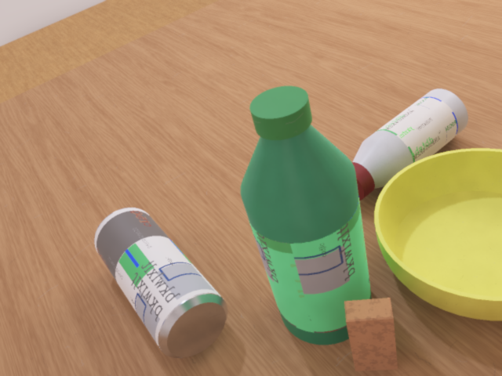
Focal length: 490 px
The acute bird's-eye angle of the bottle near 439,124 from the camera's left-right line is 38°.
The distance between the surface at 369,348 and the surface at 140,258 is 17.1cm.
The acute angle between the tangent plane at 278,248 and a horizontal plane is 90°.
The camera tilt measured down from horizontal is 39°.
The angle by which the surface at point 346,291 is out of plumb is 0°.
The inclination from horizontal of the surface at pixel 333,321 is 90°.
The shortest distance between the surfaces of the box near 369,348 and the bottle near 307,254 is 1.0cm.
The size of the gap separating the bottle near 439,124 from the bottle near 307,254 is 6.2cm.
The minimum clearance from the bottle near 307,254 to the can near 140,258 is 3.4cm.
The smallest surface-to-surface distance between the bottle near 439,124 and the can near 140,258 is 14.2cm.
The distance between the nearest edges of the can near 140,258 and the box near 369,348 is 8.6cm.
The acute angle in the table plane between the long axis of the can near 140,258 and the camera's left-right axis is 55°.
